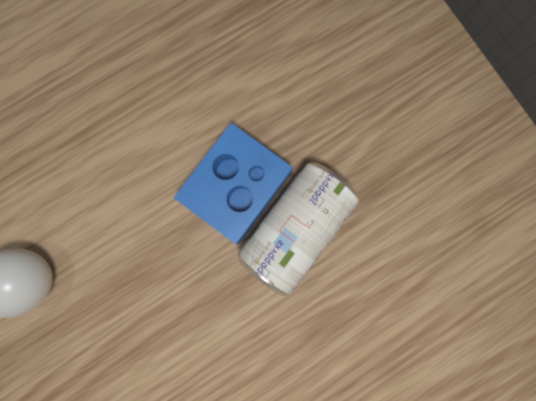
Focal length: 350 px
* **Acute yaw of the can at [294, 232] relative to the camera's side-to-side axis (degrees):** 53
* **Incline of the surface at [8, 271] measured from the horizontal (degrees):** 38
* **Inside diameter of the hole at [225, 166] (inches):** 1
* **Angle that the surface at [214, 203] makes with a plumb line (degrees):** 90
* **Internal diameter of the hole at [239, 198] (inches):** 1
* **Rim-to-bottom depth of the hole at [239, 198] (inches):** 1
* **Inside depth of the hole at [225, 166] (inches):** 1
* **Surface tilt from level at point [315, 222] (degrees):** 14
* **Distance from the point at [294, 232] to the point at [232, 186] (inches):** 3
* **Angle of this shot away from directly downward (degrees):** 5
